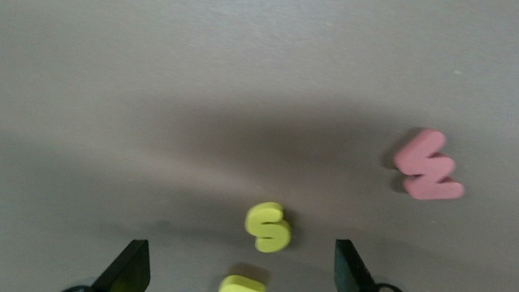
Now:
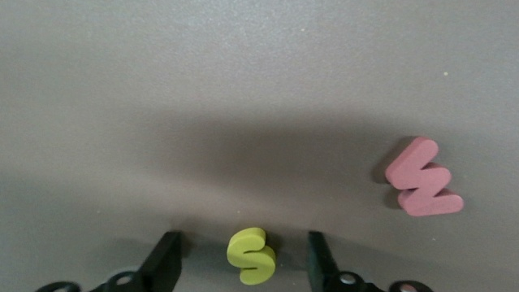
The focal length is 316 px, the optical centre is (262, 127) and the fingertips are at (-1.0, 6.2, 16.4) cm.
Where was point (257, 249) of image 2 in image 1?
[274, 221]
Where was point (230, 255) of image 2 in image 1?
[247, 225]
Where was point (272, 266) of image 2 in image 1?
[287, 237]
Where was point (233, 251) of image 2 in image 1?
[251, 221]
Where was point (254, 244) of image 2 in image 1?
[271, 217]
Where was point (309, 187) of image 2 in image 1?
[324, 169]
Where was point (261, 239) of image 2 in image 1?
[278, 213]
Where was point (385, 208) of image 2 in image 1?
[391, 192]
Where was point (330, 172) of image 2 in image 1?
[344, 156]
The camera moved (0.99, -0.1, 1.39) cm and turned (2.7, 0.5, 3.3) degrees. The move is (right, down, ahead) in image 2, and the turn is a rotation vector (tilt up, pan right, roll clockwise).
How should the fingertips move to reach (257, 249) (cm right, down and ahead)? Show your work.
Match in image 1: (274, 221)
Lens distortion: small
With the camera's turn undone = (274, 221) rotated by (-2.7, -0.5, -3.3) degrees = (277, 237)
Shift in x = 277 − 257 = 20 px
Pixels from centre = 277 − 262 = 15 px
Depth = (focal length × move right − pixels from centre × move ahead) / shift = (316 × 0.99 − 15 × 1.39) / 20 = (312.84 − 20.85) / 20 = 291.99 / 20 = 14.6 cm
Right of the camera = (x − centre x) × depth / focal length = (257 − 262) × 14.6 / 316 = -0.2 cm
Down from the camera = (y − centre y) × depth / focal length = (249 − 127) × 14.6 / 316 = 5.6 cm
From the fingertips = (right, down, depth) − fingertips = (-0.2, 5.6, 14.6) − (-1.0, 6.2, 16.4) = (0.8, -0.6, -1.8) cm
Between the fingers? yes
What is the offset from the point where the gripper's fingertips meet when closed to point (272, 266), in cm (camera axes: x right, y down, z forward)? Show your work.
Match in image 1: (287, 237)
Lens distortion: small
With the camera's turn undone = (287, 237) rotated by (-2.7, -0.5, -3.3) degrees = (291, 252)
Shift in x = 291 − 272 = 19 px
Pixels from centre = 291 − 262 = 29 px
Depth = (focal length × move right − pixels from centre × move ahead) / shift = (316 × 0.99 − 29 × 1.39) / 19 = (312.84 − 40.31) / 19 = 272.53 / 19 = 14.3 cm
Right of the camera = (x − centre x) × depth / focal length = (272 − 262) × 14.3 / 316 = 0.5 cm
Down from the camera = (y − centre y) × depth / focal length = (266 − 127) × 14.3 / 316 = 6.3 cm
From the fingertips = (right, down, depth) − fingertips = (0.5, 6.3, 14.3) − (-1.0, 6.2, 16.4) = (1.5, 0.1, -2.1) cm
Between the fingers? yes
